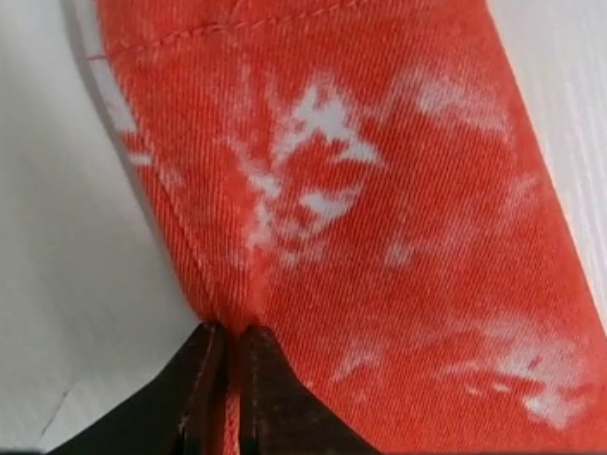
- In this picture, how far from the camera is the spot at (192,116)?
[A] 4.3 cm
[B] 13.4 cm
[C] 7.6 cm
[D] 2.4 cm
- [B]
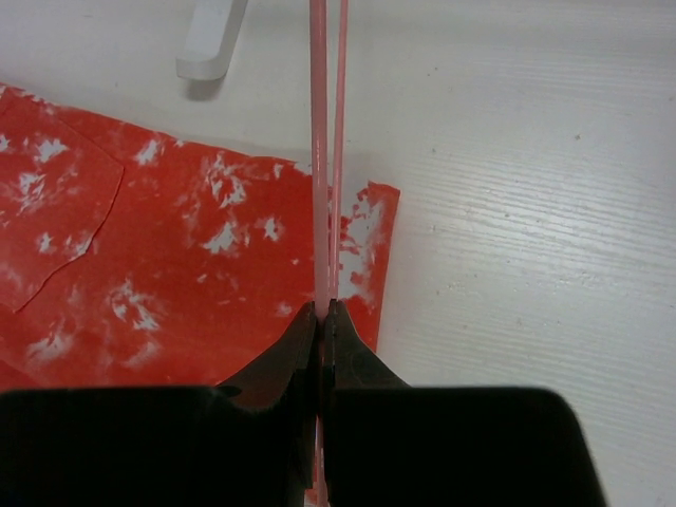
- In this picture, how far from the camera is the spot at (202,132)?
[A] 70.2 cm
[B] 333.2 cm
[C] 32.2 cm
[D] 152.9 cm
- [C]
